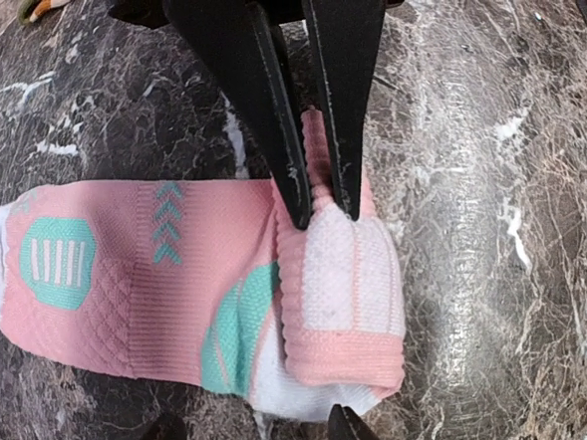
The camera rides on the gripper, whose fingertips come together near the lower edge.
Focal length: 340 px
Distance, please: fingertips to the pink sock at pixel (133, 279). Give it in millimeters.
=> 87
